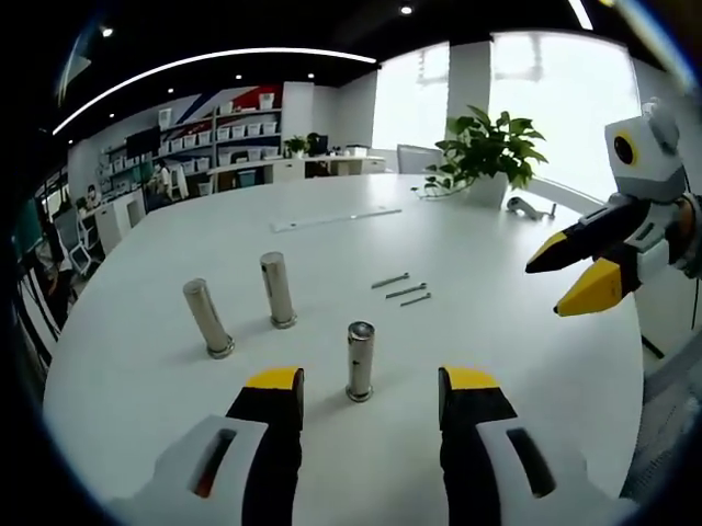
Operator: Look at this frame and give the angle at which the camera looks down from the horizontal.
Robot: 29°.
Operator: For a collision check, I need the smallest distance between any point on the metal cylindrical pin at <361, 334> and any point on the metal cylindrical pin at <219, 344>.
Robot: 0.10 m.
